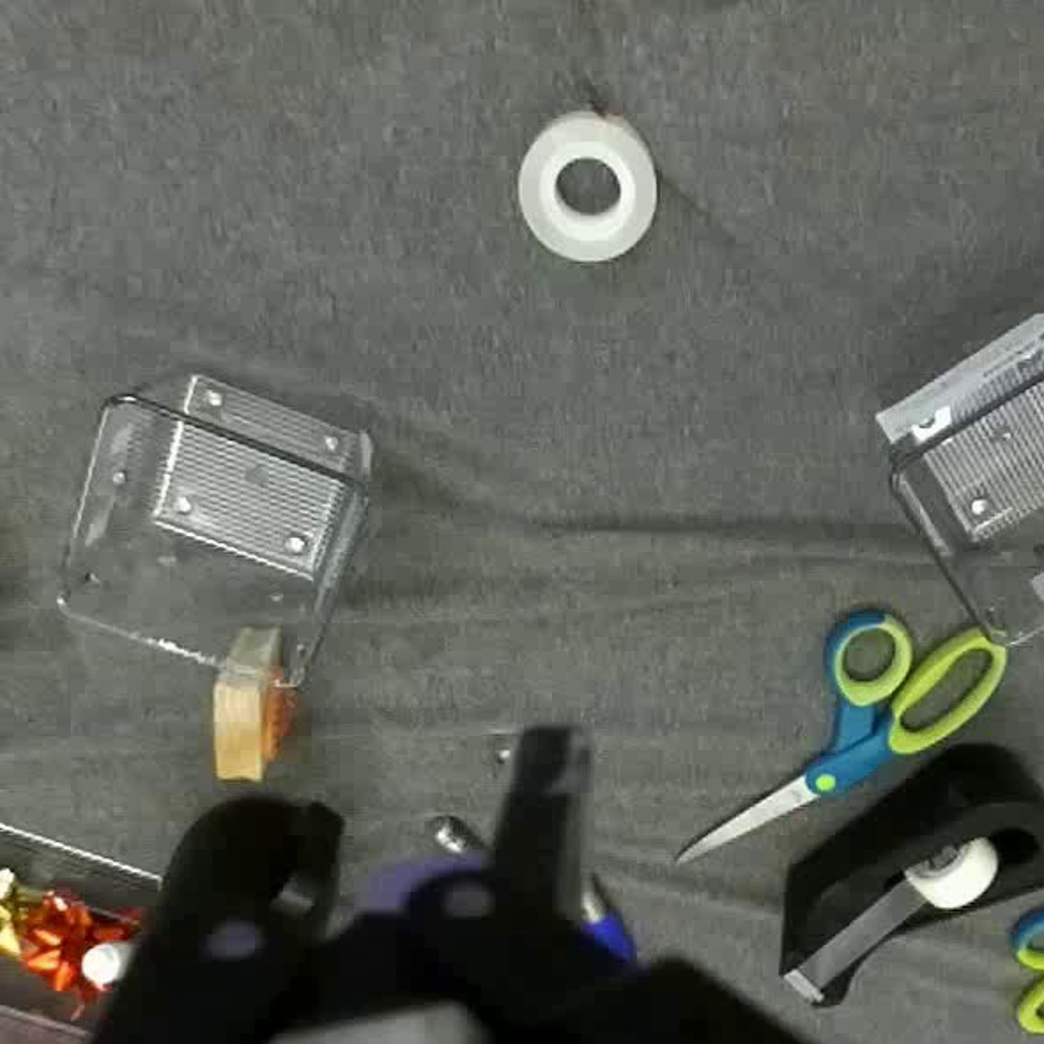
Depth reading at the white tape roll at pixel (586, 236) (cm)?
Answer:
Estimated at 52.1 centimeters.
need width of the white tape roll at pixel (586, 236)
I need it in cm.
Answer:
I'd put it at 5.4 centimeters.
